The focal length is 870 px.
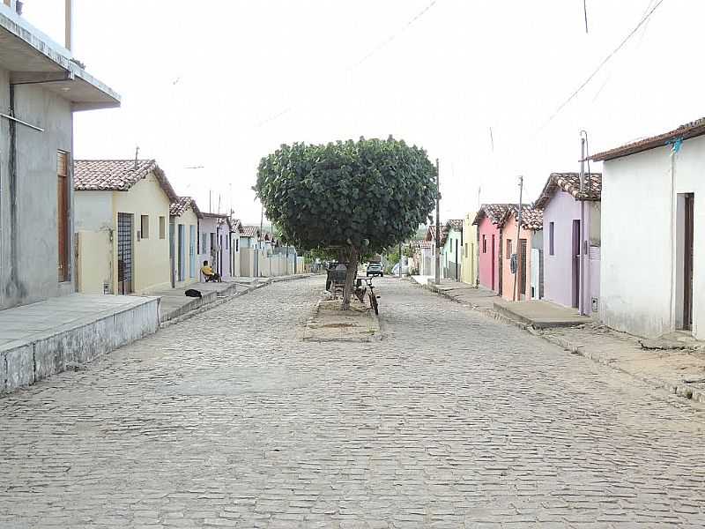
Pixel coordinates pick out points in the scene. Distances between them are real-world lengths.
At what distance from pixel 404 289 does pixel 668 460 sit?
118ft

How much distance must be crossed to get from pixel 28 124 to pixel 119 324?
369 centimetres

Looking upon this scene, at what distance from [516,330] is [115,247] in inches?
485

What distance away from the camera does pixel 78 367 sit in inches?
447

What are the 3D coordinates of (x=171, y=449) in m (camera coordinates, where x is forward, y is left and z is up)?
(6.88, 1.43, -1.46)

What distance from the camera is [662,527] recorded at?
16.6 ft

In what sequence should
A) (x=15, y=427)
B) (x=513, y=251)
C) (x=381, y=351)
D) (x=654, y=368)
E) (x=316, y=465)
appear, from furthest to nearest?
(x=513, y=251) > (x=381, y=351) > (x=654, y=368) > (x=15, y=427) > (x=316, y=465)

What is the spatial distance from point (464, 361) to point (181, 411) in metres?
5.37

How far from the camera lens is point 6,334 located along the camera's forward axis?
10672 mm

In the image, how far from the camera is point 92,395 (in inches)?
373

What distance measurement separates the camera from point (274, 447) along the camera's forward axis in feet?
22.9

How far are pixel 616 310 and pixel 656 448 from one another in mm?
10460

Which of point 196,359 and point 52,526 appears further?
point 196,359

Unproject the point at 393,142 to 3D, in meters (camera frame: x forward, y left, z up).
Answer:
(20.48, -0.96, 2.87)

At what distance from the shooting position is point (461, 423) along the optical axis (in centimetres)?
802

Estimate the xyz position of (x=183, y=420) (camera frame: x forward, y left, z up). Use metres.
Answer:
(8.07, 1.57, -1.44)

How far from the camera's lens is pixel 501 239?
36.2m

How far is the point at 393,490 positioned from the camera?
18.9 ft

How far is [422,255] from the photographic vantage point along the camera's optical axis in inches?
2832

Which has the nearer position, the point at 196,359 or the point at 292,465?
the point at 292,465

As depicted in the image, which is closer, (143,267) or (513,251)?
(143,267)

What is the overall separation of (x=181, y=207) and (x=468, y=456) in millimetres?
30879

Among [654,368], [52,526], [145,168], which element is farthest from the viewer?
[145,168]
